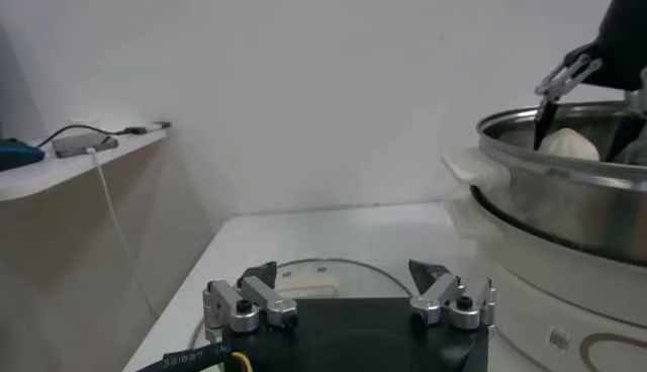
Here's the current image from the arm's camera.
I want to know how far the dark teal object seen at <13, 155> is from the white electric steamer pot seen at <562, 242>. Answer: About 64.0 cm
